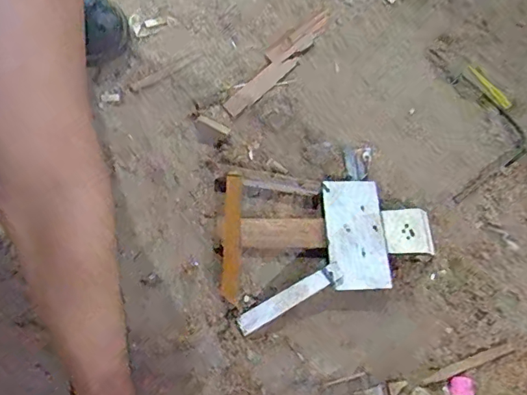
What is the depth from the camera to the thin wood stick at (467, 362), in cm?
50.5
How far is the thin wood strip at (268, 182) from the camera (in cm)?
55.4
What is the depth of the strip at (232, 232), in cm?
54.0
